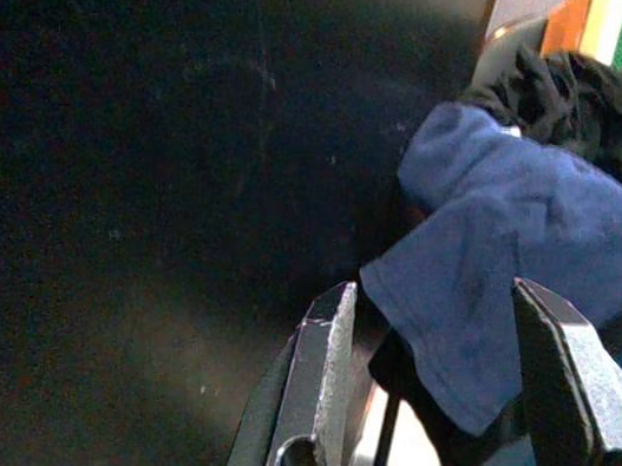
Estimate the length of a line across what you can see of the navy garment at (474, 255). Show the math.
Actual span ≈ 16.1 cm
Endpoints: (393, 327), (583, 161)
Apparent span = √((583 - 393)² + (327 - 161)²) = 252 px
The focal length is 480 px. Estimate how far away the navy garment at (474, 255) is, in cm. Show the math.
Distance = focal length · actual span / apparent span = 480 · 16.1 / 252 = 30.7 cm
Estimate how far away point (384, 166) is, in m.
0.34
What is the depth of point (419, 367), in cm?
29.8
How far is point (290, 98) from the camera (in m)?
0.18
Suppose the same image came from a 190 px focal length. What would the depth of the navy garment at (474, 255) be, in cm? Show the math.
Distance = focal length · actual span / apparent span = 190 · 16.1 / 252 = 12.1 cm
